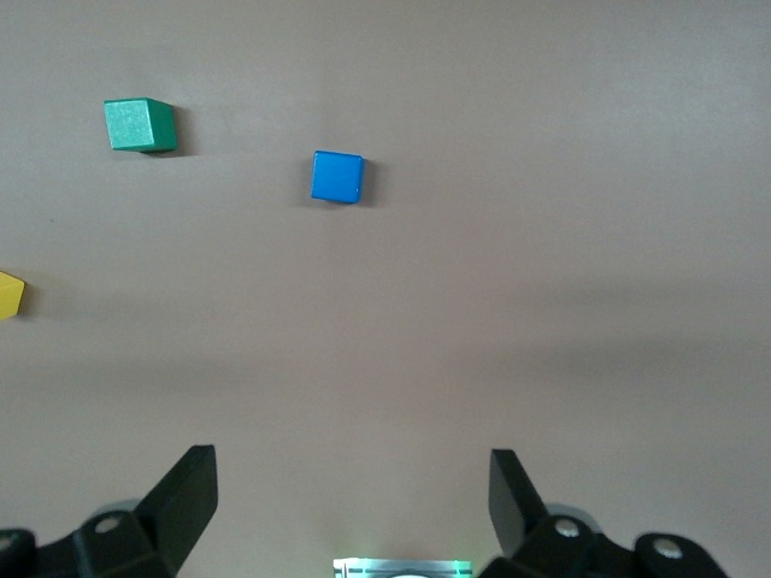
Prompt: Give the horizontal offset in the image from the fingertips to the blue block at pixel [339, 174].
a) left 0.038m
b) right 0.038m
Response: a

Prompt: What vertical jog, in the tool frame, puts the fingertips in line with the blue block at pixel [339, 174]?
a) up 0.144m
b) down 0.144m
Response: a

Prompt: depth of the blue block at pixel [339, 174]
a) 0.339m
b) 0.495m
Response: b

